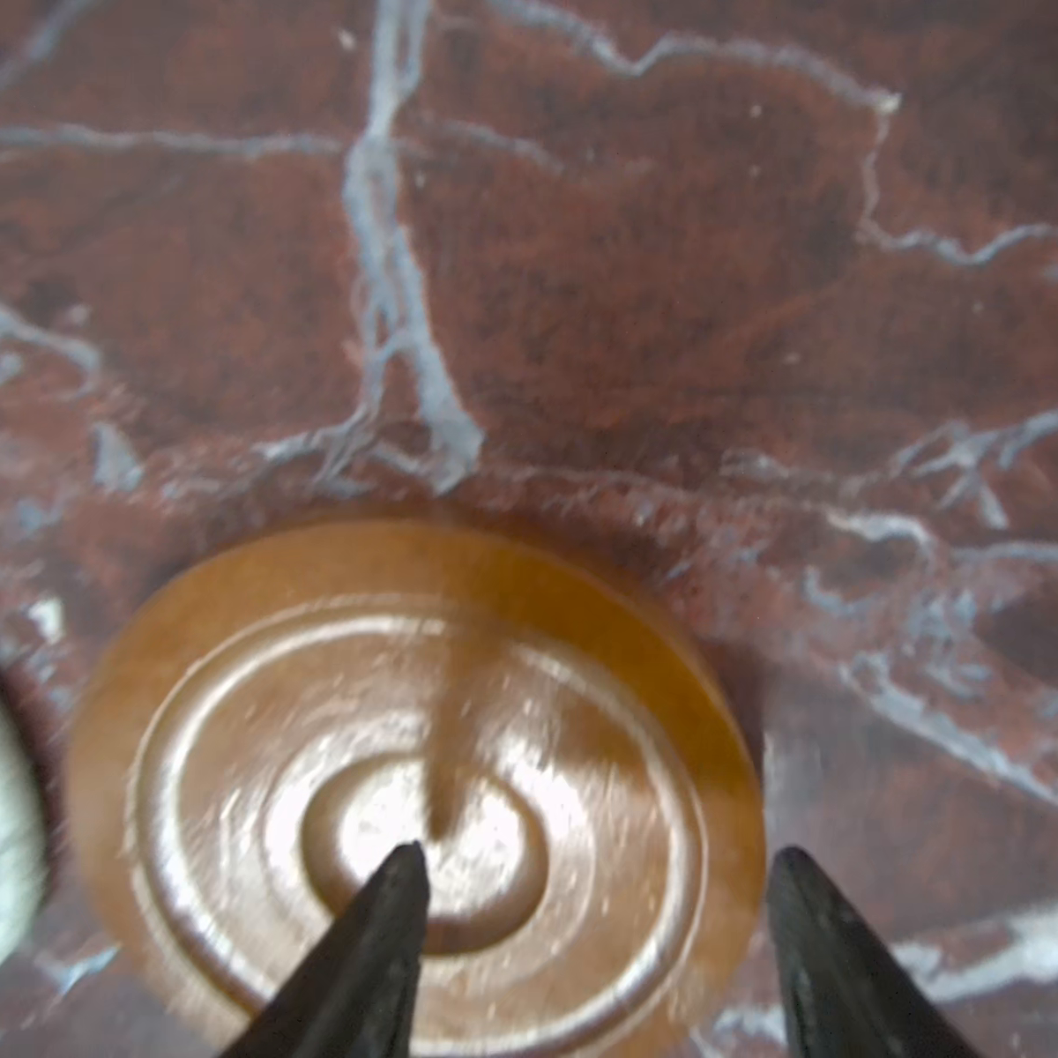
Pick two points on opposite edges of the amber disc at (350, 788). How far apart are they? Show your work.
Physical size ≈ 10.7 cm
Endpoints: (67, 788), (758, 788)
Apparent size = 758 − 67 = 691 px
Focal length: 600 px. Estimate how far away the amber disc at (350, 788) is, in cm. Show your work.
Depth = focal length × physical size ÷ apparent size = 600 × 10.7 ÷ 691 = 9.3 cm
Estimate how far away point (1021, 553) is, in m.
0.090
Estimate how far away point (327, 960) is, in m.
0.070
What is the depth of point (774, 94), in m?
0.073
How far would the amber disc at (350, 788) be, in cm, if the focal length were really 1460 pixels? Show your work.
Depth = focal length × physical size ÷ apparent size = 1460 × 10.7 ÷ 691 = 22.6 cm
